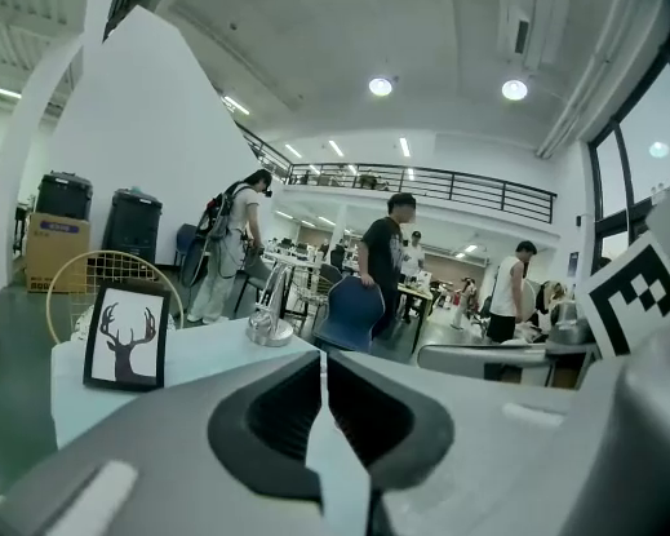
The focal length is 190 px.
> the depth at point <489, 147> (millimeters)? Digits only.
3312
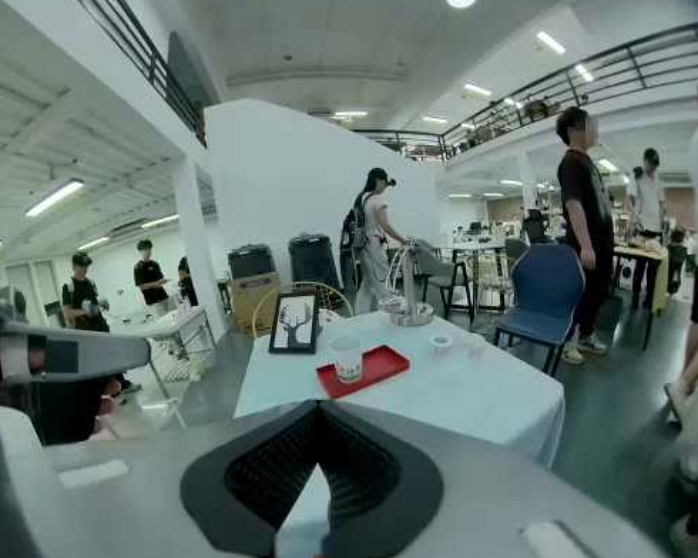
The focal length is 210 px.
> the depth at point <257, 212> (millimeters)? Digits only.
2999
